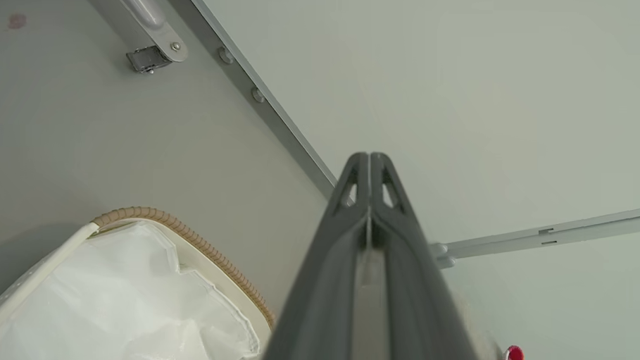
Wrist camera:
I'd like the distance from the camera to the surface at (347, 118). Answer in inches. 27.1
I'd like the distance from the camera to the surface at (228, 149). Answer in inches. 26.7
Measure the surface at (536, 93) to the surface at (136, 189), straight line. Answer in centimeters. 65.7
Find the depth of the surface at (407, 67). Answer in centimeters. 57.8
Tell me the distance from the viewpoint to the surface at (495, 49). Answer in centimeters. 51.3
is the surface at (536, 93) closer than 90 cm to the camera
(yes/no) Yes
